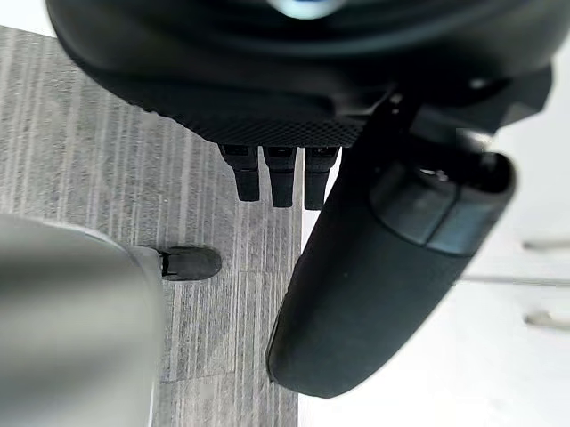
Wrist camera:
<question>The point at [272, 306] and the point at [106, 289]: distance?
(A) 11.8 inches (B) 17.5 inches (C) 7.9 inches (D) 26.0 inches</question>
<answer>(B)</answer>
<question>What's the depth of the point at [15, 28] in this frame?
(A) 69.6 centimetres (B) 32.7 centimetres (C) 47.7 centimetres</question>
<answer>(C)</answer>
